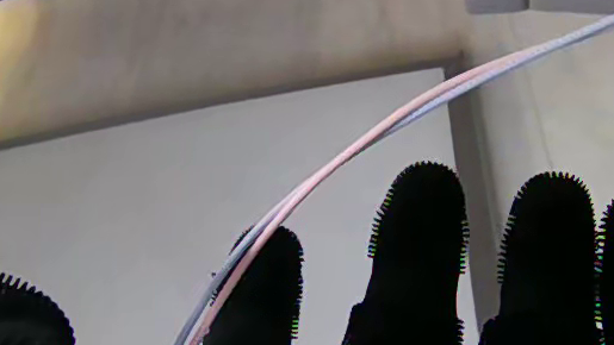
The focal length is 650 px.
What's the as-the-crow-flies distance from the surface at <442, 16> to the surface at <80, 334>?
Approx. 53.9 centimetres

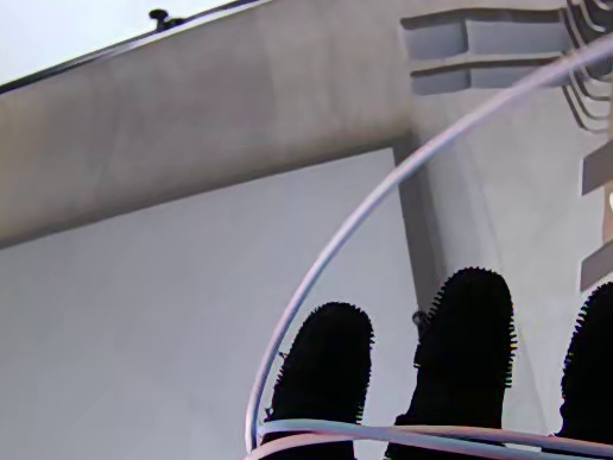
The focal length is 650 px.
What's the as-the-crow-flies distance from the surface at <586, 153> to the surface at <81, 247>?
Approx. 60.7 centimetres

